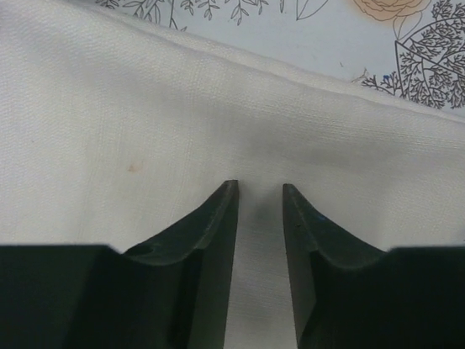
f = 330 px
### How far left or right should I steer the arm to line up with the cloth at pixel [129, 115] in cm? Answer in JSON. Positive means right.
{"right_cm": -5.7}

### What's the distance to the cloth from the camera position in cm? Answer in JSON.
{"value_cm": 14.5}

